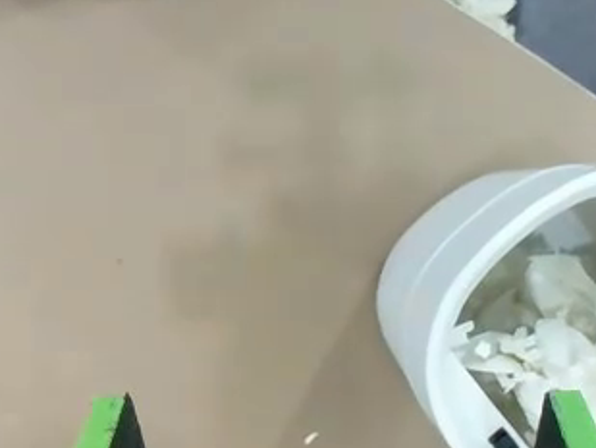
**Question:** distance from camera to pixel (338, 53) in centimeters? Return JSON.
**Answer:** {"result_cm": 35.5}

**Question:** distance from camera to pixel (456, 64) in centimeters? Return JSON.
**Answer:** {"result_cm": 35.6}

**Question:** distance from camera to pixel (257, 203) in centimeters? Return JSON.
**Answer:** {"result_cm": 35.9}

